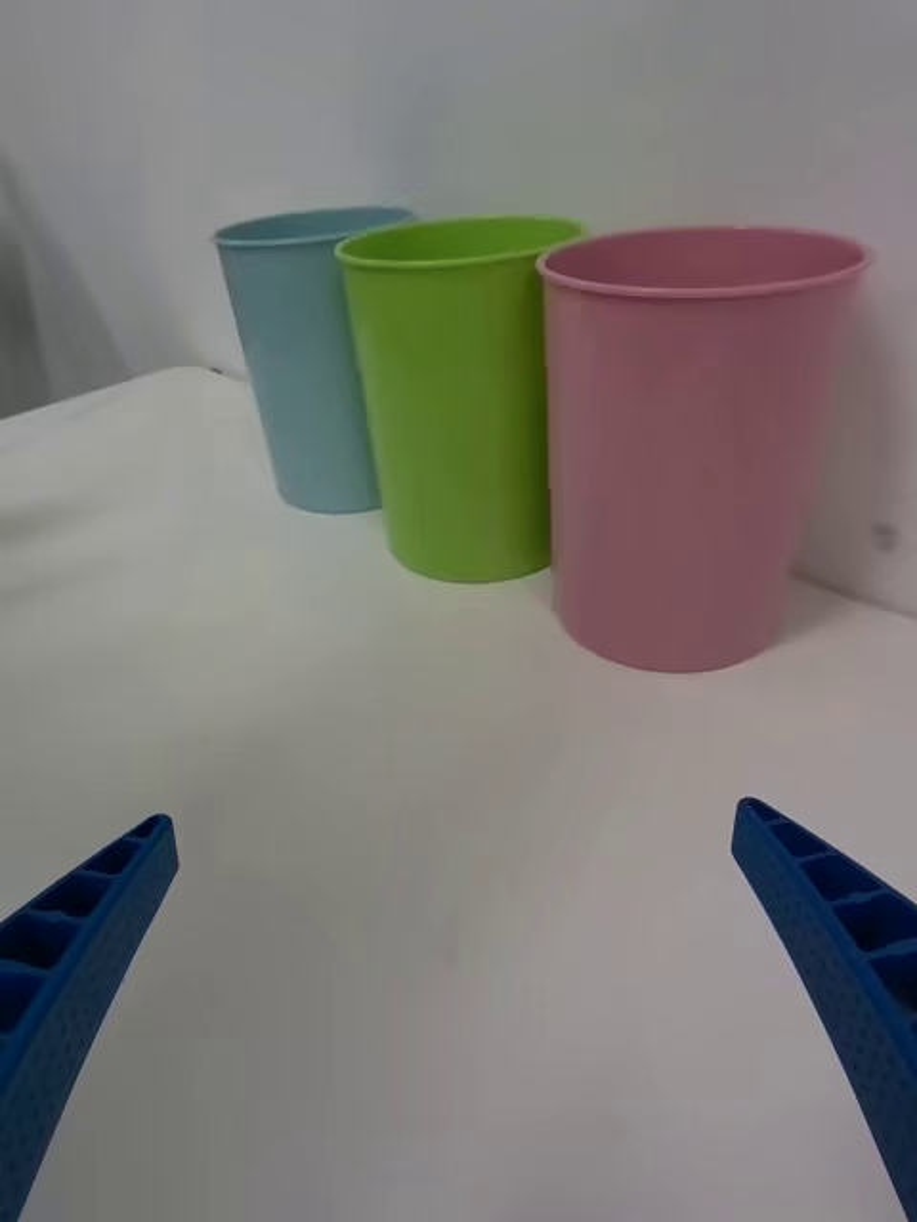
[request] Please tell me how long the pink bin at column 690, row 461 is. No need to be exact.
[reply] 26 cm
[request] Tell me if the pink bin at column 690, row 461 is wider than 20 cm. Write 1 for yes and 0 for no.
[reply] 0
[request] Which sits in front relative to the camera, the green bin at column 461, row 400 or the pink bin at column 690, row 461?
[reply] the pink bin
